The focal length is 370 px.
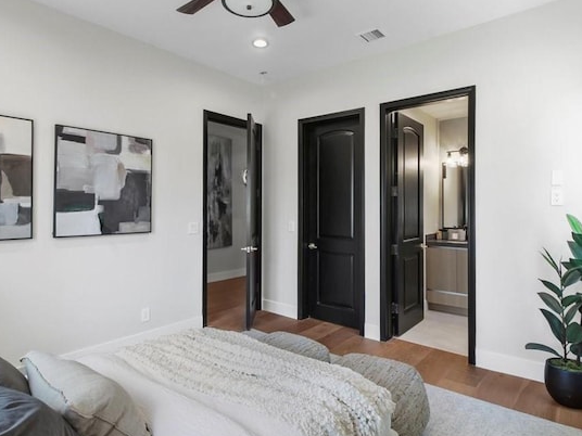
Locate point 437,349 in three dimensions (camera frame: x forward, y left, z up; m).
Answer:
(3.50, -1.37, -1.24)

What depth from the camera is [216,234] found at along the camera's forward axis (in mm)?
6697

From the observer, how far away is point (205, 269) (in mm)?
4176

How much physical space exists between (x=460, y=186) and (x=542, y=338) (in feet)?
9.27

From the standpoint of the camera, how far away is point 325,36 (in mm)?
3344

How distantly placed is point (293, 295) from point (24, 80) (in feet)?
10.9

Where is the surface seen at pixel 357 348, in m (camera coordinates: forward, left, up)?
(3.56, -0.64, -1.24)

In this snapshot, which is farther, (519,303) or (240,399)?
(519,303)

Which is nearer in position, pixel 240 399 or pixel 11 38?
pixel 240 399

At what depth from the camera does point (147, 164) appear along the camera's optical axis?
3567mm

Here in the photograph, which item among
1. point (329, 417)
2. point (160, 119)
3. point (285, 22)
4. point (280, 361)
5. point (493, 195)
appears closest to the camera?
point (329, 417)

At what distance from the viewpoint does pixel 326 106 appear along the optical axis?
4152 mm

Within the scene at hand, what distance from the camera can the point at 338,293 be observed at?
4.27 metres

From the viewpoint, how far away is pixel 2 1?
2.71 meters

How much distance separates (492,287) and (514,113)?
1.44 m

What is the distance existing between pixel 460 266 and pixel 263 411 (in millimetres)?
3852

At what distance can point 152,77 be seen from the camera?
3.62 meters

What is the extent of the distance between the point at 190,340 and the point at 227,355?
32 centimetres

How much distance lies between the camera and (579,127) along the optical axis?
104 inches

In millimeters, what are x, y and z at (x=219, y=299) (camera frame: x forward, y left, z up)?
(5419, 1018, -1175)

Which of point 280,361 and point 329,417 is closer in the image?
point 329,417

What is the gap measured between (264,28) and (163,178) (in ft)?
5.63

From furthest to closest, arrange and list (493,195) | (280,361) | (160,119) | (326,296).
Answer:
(326,296), (160,119), (493,195), (280,361)
